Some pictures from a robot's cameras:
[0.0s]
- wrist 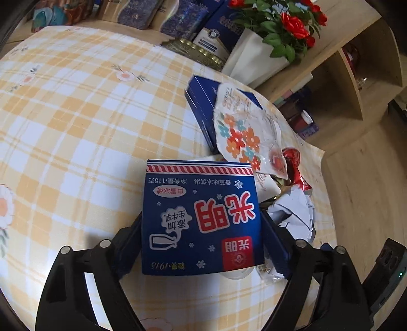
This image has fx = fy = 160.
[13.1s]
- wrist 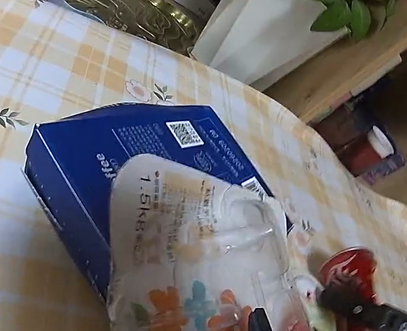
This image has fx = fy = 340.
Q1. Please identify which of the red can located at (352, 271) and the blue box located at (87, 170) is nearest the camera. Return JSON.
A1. {"answer": "blue box"}

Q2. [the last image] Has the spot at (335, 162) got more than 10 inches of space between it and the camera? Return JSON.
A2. {"answer": true}

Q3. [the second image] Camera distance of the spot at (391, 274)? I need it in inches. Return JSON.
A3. {"answer_in": 19.5}

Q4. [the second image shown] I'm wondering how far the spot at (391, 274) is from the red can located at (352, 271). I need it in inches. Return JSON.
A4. {"answer_in": 12.7}

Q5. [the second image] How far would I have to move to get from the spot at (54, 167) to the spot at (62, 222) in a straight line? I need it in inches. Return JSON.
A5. {"answer_in": 1.1}

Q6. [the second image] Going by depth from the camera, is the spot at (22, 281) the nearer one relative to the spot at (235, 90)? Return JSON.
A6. {"answer": true}

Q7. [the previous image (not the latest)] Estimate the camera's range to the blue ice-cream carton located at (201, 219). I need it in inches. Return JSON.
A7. {"answer_in": 3.7}

